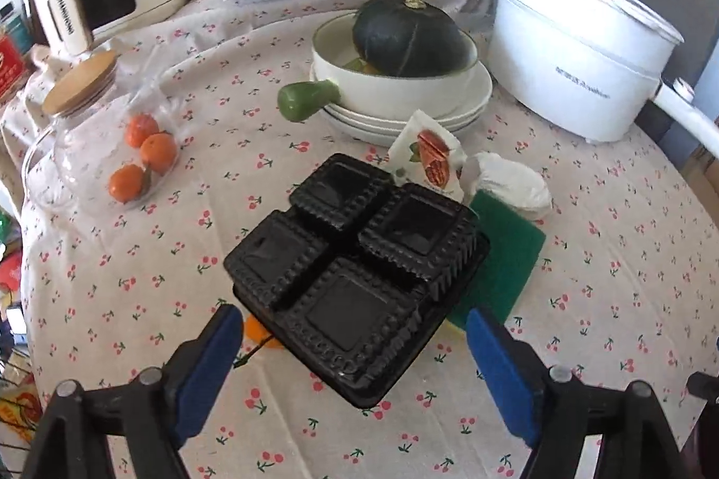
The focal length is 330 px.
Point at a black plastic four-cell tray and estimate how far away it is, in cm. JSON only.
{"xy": [358, 272], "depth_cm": 14.7}
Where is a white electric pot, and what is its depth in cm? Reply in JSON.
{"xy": [579, 49], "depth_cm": 21.8}
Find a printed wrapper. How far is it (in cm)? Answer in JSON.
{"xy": [429, 150], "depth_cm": 23.1}
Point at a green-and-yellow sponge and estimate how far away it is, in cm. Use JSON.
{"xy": [500, 255], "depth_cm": 19.0}
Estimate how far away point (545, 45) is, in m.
0.243
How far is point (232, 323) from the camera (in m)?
0.101
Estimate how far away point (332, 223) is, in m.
0.157
